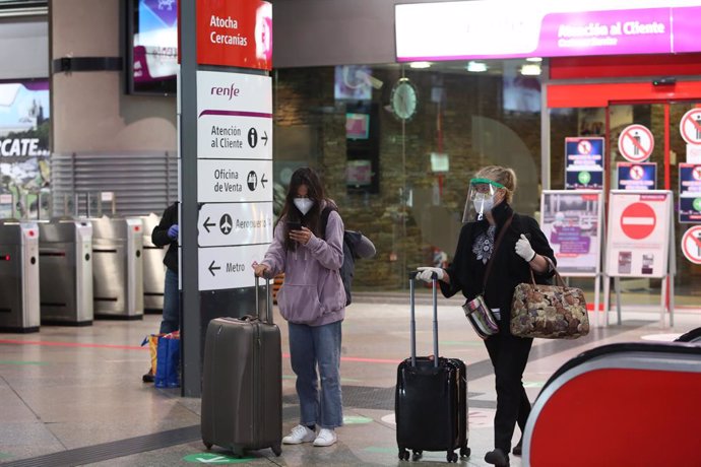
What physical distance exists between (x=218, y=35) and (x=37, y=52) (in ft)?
45.7

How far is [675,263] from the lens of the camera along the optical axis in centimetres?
1423

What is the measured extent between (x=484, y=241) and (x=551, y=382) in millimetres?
2456

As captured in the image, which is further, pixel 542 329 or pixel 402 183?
pixel 402 183

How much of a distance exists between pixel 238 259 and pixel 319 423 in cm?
191

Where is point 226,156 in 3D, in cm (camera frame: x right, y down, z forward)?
(-90, -56, 906)

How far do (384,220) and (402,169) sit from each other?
761mm

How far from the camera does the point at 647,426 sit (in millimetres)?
4223

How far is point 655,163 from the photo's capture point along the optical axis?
15.0 meters

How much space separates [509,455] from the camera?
6875 millimetres

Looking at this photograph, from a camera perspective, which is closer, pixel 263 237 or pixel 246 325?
pixel 246 325

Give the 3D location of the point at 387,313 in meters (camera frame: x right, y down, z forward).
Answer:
(0.46, 1.00, 15.66)

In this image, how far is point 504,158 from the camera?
54.2 feet

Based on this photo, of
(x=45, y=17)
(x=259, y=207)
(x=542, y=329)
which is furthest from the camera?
(x=45, y=17)

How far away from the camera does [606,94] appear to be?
1530 cm

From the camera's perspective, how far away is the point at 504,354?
6.60 m

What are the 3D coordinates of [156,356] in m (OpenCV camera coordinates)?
(-1.51, 0.96, 9.73)

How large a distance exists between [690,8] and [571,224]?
3.01m

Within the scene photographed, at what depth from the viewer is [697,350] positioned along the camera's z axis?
163 inches

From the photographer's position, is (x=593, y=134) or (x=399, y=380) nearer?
(x=399, y=380)

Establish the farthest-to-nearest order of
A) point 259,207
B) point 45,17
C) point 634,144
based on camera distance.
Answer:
point 45,17 > point 634,144 > point 259,207

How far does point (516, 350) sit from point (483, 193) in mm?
854

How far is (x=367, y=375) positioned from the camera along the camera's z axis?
34.2 feet
